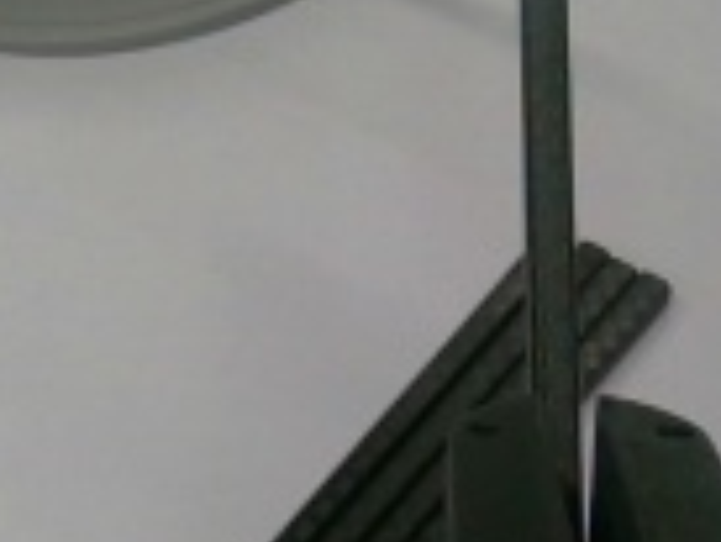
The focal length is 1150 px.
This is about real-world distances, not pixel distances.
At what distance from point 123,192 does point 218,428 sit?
63 mm

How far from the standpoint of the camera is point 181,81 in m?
0.257

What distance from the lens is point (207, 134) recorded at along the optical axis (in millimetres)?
246

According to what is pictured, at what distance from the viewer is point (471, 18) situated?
0.256m

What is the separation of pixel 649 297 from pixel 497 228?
1.36 inches

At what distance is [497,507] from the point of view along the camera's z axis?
0.276 feet

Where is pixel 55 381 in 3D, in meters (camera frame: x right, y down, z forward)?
(-0.055, 0.021, 0.213)

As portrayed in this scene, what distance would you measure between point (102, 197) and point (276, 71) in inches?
1.84

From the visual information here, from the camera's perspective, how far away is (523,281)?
0.670 feet

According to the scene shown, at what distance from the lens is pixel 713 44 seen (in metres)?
0.240

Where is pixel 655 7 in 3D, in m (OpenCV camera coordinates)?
(0.064, -0.056, 0.249)

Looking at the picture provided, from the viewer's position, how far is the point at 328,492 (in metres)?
0.187

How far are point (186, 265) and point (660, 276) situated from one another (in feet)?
0.295

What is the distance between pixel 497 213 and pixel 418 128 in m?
0.028

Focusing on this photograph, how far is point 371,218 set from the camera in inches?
8.87

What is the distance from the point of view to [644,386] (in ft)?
0.632

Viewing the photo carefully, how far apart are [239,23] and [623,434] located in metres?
0.191

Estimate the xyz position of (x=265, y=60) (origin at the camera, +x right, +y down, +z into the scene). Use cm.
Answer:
(-2.0, -4.5, 25.7)
